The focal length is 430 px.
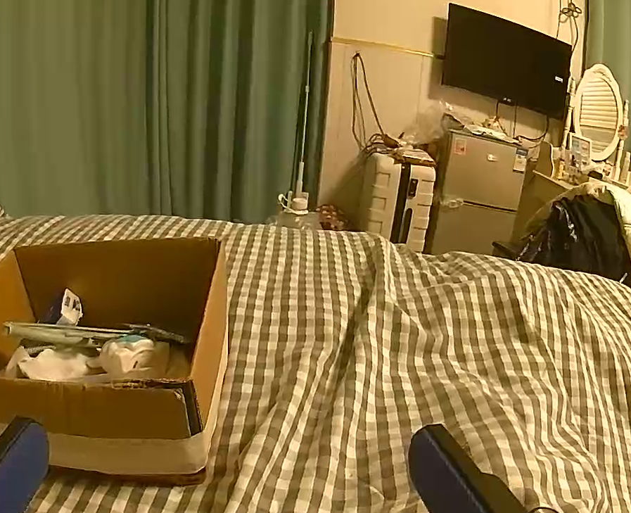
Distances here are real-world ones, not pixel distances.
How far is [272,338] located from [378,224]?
1.507 m

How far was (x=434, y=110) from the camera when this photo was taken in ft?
6.560

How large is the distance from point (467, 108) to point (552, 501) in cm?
218.3

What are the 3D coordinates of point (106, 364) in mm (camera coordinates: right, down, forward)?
(-172, 90, 323)

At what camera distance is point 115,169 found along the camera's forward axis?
180.2cm

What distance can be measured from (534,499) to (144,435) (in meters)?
0.246

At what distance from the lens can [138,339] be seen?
0.323 m

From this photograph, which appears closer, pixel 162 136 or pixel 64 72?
pixel 64 72

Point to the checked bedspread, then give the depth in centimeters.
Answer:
[407, 389], 38.0 centimeters

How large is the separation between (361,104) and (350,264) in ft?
5.725

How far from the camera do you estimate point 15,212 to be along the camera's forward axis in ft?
3.586

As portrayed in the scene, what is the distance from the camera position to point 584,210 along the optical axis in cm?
116.7

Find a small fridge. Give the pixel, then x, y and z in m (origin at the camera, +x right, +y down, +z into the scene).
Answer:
[485,192], at (0.779, -0.297, 1.862)

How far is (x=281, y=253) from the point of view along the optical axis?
0.579 metres

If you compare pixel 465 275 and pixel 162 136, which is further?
pixel 162 136

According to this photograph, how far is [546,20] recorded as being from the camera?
1.897m

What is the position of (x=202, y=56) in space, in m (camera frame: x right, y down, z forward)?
(-0.543, -1.063, 2.059)

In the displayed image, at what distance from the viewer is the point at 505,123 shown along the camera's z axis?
209.3 cm
